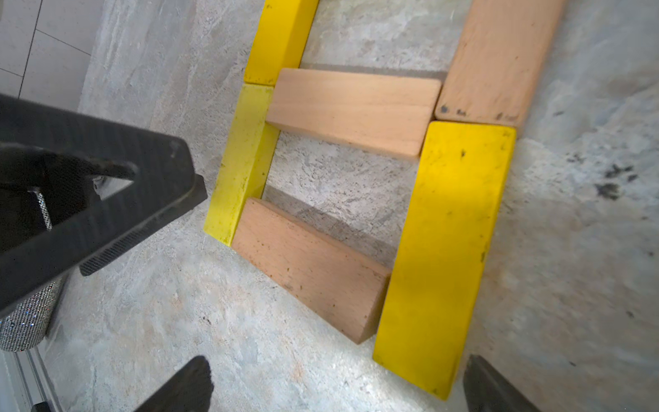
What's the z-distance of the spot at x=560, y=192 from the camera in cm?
about 9.8 cm
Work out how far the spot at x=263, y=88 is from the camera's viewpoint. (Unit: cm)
about 16.8 cm
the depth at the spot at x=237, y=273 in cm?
about 18.2 cm
